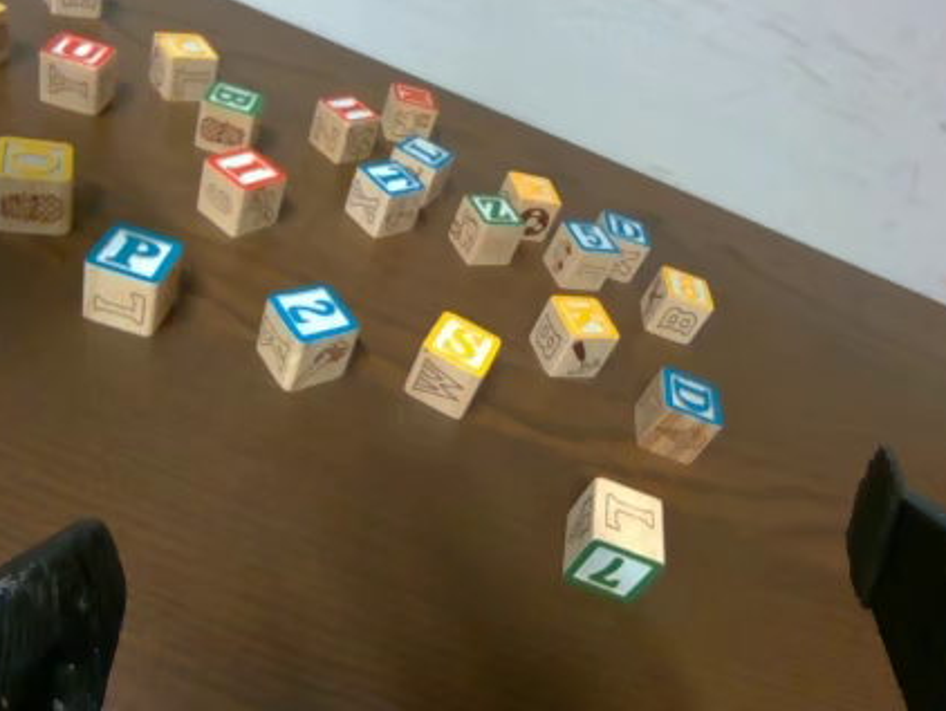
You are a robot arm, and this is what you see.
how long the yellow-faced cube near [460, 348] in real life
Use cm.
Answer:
4.1cm
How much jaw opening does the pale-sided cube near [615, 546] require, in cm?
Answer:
4.0cm
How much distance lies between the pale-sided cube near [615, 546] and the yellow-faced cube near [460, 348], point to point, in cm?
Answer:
10.4cm
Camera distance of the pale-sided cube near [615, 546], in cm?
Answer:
26.9cm
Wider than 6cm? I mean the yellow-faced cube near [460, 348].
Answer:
No
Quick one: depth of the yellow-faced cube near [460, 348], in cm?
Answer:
31.9cm
